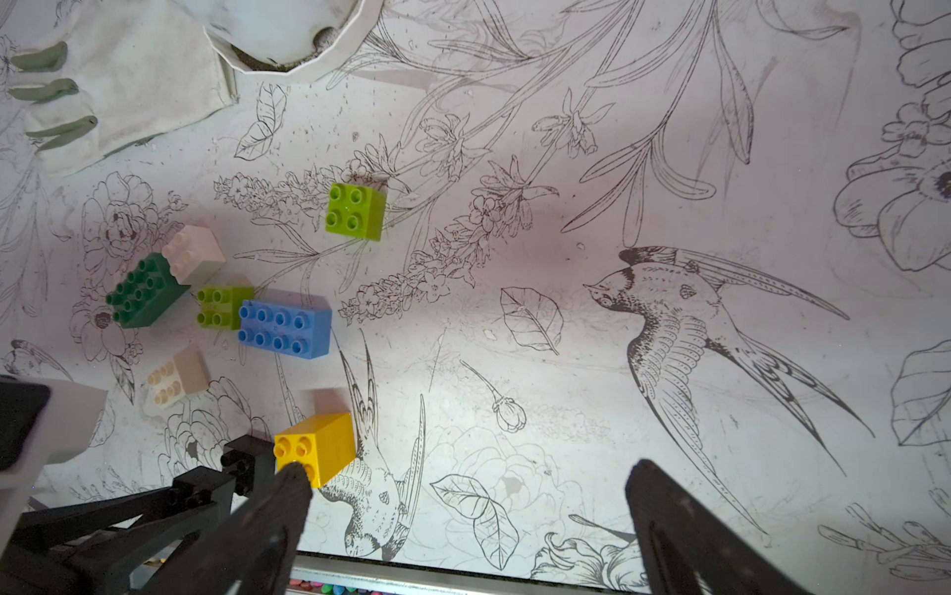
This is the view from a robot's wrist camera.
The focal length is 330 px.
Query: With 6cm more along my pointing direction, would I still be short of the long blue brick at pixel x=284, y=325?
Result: Yep
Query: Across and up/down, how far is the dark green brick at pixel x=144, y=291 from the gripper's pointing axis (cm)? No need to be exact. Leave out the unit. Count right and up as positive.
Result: -27, -3
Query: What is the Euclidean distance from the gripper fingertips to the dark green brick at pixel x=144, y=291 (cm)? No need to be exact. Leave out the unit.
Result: 32
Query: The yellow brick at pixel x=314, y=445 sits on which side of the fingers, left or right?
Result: left
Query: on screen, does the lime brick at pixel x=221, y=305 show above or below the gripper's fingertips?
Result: Above
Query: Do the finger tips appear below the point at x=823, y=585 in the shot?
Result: Nope
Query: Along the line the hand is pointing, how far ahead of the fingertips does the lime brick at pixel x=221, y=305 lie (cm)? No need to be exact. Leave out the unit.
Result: 16
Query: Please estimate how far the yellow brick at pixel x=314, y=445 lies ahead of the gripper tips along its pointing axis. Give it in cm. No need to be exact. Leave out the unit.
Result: 8
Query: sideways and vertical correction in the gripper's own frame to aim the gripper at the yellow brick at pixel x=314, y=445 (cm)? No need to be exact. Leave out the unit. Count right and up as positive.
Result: -10, -9
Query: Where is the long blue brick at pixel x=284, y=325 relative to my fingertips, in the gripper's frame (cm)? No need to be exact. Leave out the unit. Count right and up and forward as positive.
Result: -13, -4, 14
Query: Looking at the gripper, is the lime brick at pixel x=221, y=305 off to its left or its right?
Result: left
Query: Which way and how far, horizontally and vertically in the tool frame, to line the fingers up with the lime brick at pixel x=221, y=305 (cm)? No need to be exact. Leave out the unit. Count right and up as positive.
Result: -19, -3
